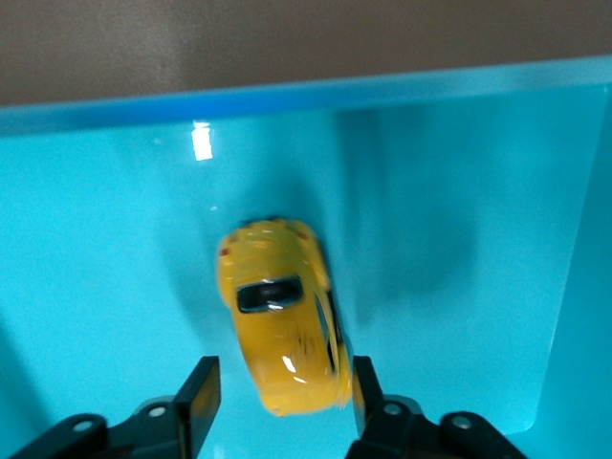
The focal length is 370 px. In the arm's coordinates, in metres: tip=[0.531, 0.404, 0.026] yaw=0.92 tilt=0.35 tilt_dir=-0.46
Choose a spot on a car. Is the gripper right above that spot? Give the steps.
Car: at (282, 326)
Going straight down, the gripper lands at: (285, 373)
Gap right in the image ≈ 0.000 m
Gap up in the image ≈ 0.028 m
Image right, in the arm's axes = (cos(yaw), sin(yaw)) = (cos(0.92), sin(0.92)) = (0.606, 0.796)
Image up, in the arm's axes = (-sin(yaw), cos(yaw)) = (-0.796, 0.606)
Move = gap right * image right + gap up * image up = 0.000 * (0.606, 0.796) + 0.028 * (-0.796, 0.606) = (-0.022, 0.017) m
New position = tip + move = (0.531, 0.404) + (-0.022, 0.017) = (0.509, 0.421) m
Distance to move = sqrt((-0.022)^2 + 0.017^2) = 0.028 m
Lined up (within 0.02 m)? 0.028 >= 0.02, so no
